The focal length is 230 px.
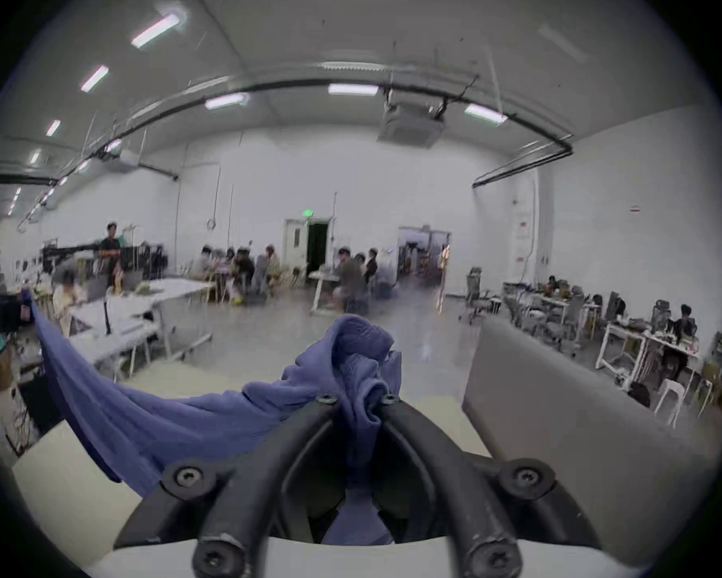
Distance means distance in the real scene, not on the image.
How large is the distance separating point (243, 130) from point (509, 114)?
769.5 cm

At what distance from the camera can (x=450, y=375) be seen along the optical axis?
2425 millimetres

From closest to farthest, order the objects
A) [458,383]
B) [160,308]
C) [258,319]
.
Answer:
[160,308] → [458,383] → [258,319]

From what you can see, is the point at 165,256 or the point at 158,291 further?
the point at 165,256

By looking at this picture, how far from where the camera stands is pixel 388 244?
6.769 m

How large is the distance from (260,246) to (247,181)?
223.2 centimetres

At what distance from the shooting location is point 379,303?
221.83 inches

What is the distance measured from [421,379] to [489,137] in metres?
7.390

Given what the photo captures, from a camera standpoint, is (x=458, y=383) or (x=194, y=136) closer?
(x=458, y=383)

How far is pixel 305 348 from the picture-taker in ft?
9.368

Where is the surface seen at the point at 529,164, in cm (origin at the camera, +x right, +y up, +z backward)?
(391.9, 286.3, -383.9)

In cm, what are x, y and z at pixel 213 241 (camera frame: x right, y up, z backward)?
(-491.2, 157.3, -647.5)

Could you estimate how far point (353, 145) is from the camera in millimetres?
6177

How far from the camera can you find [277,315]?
4.014 meters

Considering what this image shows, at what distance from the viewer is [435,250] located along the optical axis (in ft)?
22.834

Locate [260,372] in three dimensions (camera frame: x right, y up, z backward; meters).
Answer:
(-1.039, -0.864, -2.119)

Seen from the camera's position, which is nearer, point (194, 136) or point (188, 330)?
point (188, 330)

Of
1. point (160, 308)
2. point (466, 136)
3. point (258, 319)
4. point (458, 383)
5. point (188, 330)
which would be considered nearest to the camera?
point (160, 308)

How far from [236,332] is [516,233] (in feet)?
27.577

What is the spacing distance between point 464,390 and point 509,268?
21.634 ft

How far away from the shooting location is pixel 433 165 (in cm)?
636.0

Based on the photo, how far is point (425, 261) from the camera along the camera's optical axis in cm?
699.8

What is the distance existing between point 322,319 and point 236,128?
7.123m
